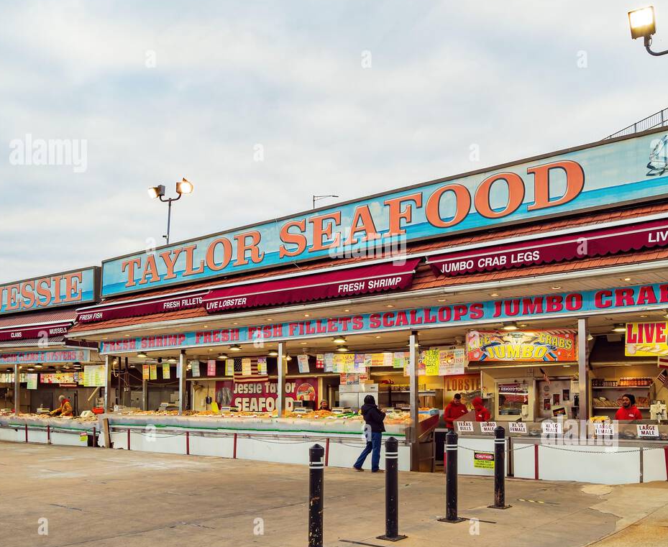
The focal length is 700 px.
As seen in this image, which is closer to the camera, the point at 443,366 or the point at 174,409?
the point at 443,366

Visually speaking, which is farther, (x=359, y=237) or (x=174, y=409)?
(x=174, y=409)

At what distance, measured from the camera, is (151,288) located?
85.9 ft

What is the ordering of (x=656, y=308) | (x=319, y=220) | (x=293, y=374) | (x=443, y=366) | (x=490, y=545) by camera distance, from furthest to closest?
(x=293, y=374) → (x=319, y=220) → (x=443, y=366) → (x=656, y=308) → (x=490, y=545)

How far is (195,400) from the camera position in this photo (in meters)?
29.6

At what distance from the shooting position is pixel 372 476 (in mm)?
15237

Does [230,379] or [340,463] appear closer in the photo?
[340,463]

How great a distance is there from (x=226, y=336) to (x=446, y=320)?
840 cm

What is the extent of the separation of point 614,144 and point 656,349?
413 cm

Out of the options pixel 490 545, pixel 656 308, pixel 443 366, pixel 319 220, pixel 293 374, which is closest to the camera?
pixel 490 545

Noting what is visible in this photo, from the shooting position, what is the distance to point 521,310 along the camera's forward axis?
14802mm

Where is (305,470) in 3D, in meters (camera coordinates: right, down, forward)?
(-0.67, 4.77, 17.03)

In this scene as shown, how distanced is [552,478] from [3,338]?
24.6 m

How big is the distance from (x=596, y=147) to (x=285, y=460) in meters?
11.1

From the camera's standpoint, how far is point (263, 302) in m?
18.8

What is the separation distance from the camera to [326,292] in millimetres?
17165

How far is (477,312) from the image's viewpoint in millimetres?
15613

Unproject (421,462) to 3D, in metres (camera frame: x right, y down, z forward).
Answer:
(2.09, 4.54, 16.76)

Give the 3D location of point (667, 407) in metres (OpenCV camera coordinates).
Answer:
(8.06, 3.23, 16.60)

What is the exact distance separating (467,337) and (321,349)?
905 centimetres

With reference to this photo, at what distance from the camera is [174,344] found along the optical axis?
24.2m

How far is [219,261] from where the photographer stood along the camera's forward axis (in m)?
23.2

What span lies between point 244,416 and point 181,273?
20.1ft
